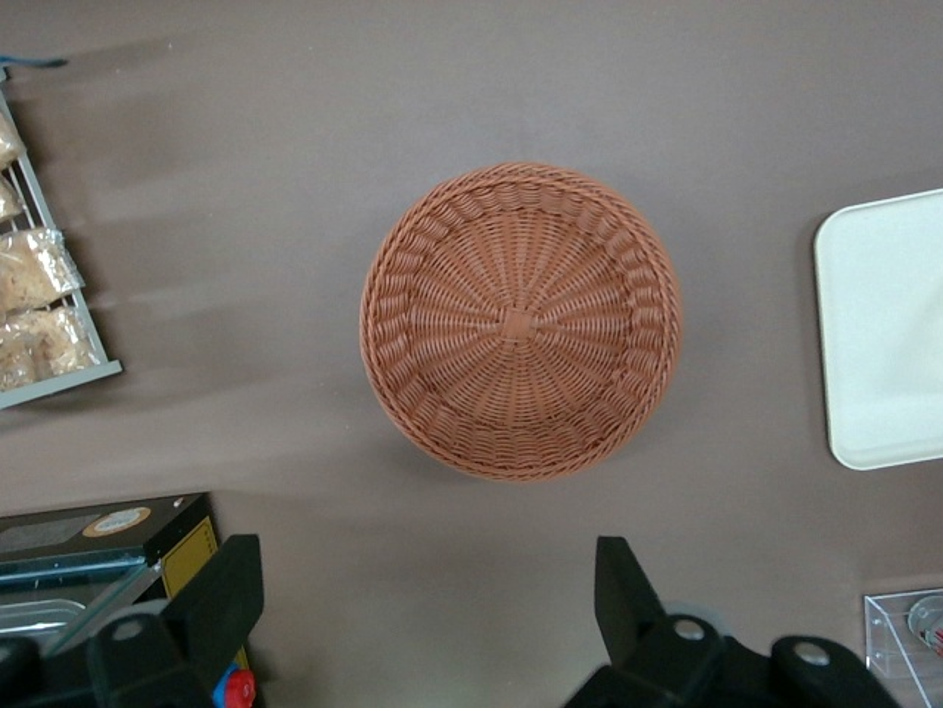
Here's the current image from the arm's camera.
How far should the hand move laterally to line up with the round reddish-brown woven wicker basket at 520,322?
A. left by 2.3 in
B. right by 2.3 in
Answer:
B
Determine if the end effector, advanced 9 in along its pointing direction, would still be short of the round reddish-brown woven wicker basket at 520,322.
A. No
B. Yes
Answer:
B
